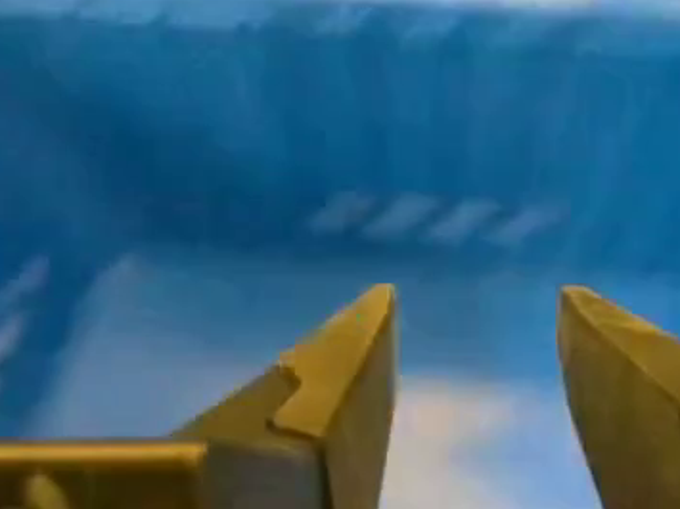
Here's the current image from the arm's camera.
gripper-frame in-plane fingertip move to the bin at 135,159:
15.1 centimeters to the left, 2.7 centimeters down.
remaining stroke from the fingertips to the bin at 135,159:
19.3 centimeters.
